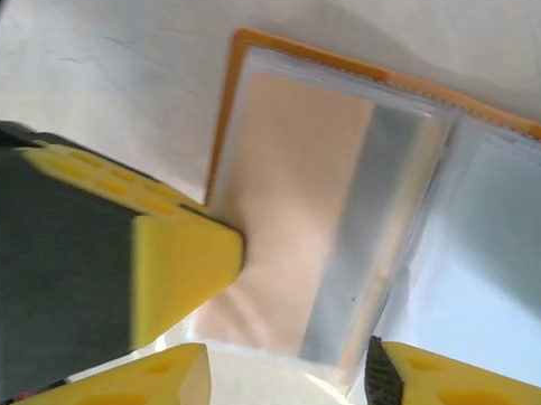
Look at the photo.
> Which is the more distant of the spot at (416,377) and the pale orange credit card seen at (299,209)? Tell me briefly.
The pale orange credit card seen at (299,209) is deeper.
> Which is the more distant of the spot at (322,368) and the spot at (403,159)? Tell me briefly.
The spot at (322,368) is deeper.
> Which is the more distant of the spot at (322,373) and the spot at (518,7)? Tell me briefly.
The spot at (322,373) is deeper.
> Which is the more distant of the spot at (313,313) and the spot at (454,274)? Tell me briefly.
The spot at (313,313) is deeper.
